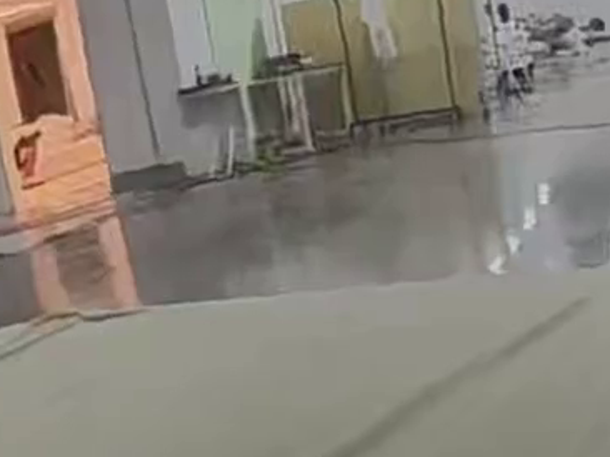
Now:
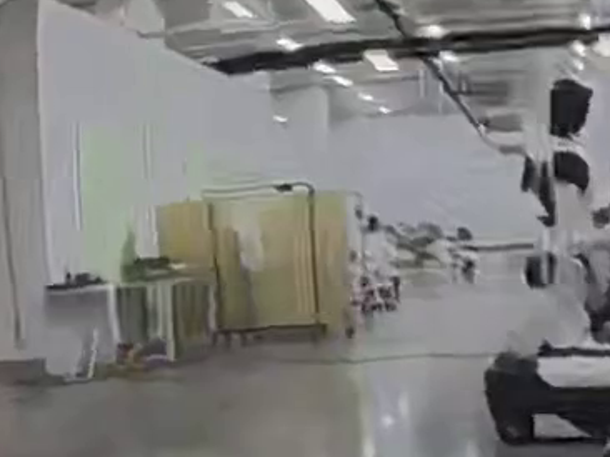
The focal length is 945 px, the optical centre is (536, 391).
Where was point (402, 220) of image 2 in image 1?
[533, 12]
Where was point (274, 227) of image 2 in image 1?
[403, 15]
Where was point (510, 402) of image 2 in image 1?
out of view
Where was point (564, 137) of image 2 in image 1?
out of view
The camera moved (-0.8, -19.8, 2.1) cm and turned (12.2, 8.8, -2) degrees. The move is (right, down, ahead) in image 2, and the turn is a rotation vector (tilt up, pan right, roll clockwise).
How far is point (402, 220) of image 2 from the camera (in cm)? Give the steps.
Same point in image 1: (533, 12)
Lens distortion: too large to triangulate
Estimated depth ≈ 798.4 cm
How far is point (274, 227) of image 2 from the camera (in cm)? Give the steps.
Same point in image 1: (403, 15)
Lens distortion: too large to triangulate
Estimated depth ≈ 778.4 cm
